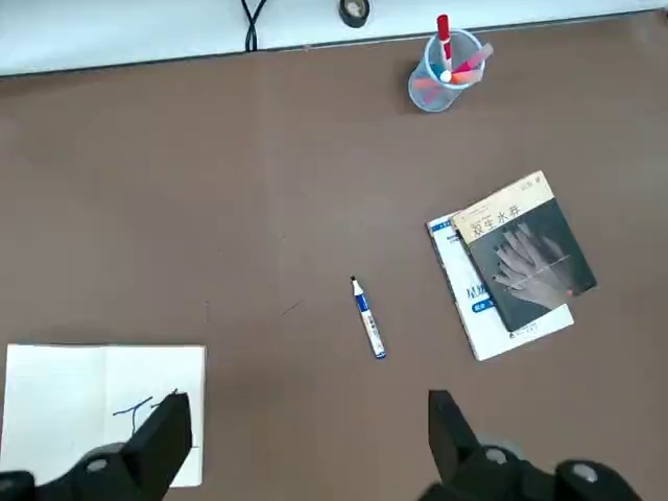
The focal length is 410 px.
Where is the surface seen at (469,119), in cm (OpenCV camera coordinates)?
(22.5, -22.4, 67.7)

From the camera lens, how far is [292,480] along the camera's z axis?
62.9cm

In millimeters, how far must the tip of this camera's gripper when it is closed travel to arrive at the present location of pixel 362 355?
504

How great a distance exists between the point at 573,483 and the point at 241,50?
28.11 inches

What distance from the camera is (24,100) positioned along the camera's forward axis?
0.629 metres

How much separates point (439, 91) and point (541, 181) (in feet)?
0.722

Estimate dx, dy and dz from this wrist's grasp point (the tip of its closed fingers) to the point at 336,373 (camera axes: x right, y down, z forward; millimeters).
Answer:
(11, 137, 485)

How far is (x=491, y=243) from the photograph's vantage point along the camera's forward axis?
642mm

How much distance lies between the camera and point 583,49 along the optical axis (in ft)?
2.291

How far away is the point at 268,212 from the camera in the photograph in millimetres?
646

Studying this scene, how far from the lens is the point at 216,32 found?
2.142 ft

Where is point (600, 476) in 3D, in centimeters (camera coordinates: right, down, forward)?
(5.7, 4.8, 8.6)

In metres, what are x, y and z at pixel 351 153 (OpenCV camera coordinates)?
(0.026, -0.161, 0.660)

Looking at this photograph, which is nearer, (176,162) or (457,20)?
(176,162)

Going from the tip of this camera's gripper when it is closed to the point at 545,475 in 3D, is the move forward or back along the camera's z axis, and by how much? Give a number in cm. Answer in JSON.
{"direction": "back", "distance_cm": 5.9}

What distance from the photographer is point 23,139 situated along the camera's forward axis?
2.055 ft

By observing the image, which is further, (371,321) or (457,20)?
(457,20)

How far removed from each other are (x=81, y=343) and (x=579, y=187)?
33.39 inches

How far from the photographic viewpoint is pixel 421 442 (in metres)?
0.644

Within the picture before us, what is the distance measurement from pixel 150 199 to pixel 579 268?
69.5 centimetres

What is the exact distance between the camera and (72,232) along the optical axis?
2.049 feet

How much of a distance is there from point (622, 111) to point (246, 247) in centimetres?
68.5

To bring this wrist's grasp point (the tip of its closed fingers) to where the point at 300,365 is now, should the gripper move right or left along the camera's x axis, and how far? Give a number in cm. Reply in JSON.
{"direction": "left", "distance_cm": 4.7}

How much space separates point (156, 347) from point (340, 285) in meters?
0.301
